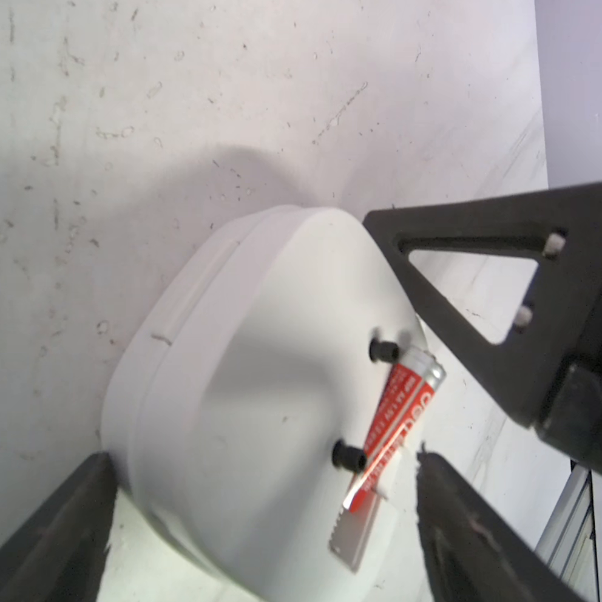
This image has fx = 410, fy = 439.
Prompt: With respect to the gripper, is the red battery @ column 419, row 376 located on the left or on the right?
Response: Right.

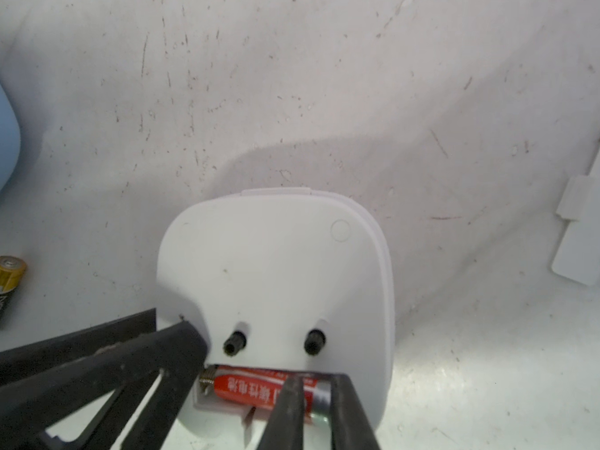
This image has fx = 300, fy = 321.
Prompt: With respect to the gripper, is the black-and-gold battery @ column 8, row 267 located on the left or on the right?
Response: Left.

